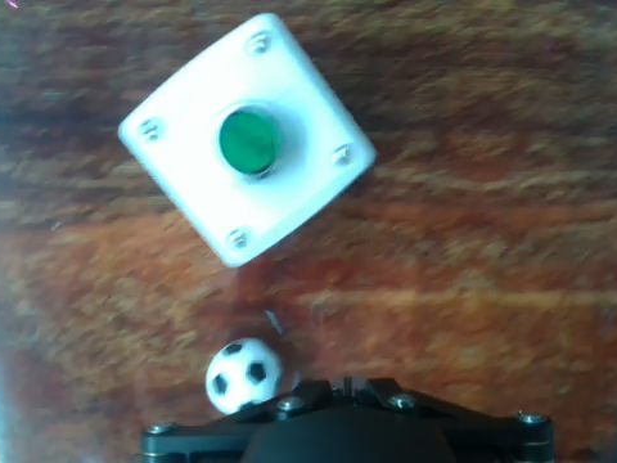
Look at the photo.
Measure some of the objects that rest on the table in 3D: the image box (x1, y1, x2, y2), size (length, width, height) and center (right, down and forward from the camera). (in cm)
small soccer ball: [206, 338, 282, 414]; [3.6, 2.8, 4.0]; [-3.2, 6.7, 29.4] cm

